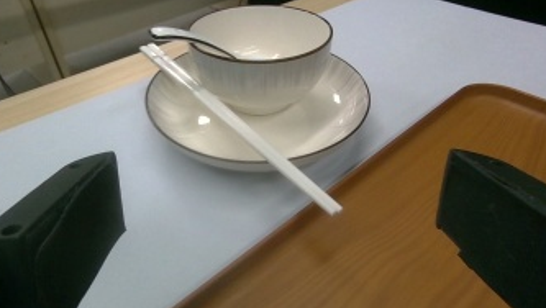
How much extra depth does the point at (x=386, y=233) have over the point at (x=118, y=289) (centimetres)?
3.0cm
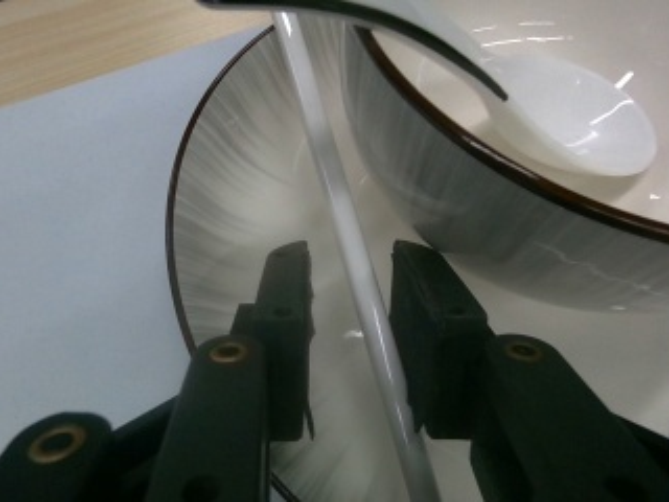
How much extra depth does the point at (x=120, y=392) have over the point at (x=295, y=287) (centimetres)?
3.4cm
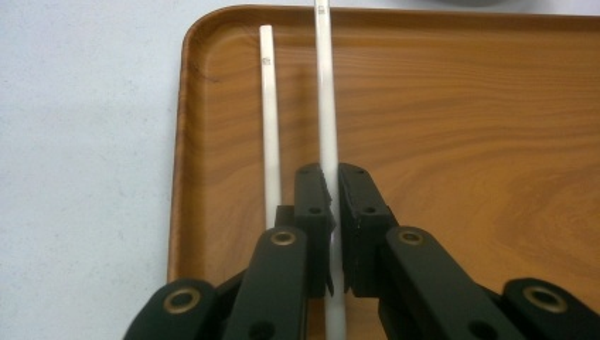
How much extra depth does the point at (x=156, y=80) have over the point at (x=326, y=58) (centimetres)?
2.6cm
